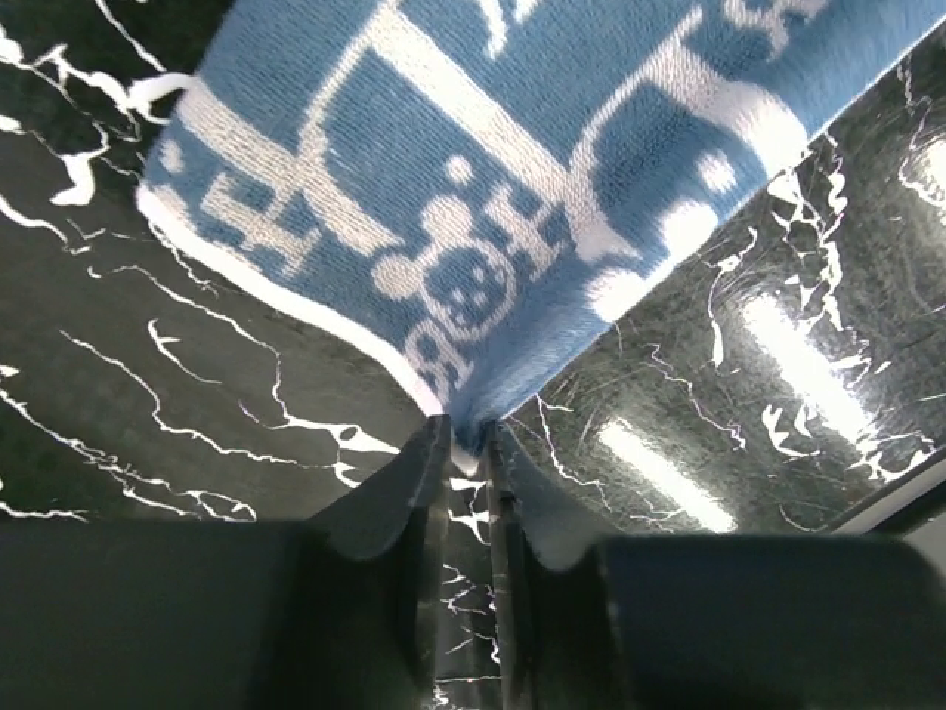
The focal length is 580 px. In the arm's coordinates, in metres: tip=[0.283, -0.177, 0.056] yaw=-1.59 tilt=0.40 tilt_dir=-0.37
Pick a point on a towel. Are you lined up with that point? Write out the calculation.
Towel: pixel (451, 184)
Where the gripper would land: (464, 420)
Gap right in the picture ≈ -0.001 m
Gap up in the picture ≈ 0.058 m
Picture right, in the arm's axes = (cos(yaw), sin(yaw)) = (cos(-1.59), sin(-1.59)) = (-0.019, -1.000)
Picture up, in the arm's axes = (-sin(yaw), cos(yaw)) = (1.000, -0.019)
Move = gap right * picture right + gap up * picture up = -0.001 * (-0.019, -1.000) + 0.058 * (1.000, -0.019) = (0.058, 0.000) m
New position = tip + move = (0.283, -0.177) + (0.058, 0.000) = (0.341, -0.177) m
Length of the move = sqrt(0.058^2 + 0.000^2) = 0.058 m
Lined up (within 0.02 m)? 0.058 >= 0.02, so no
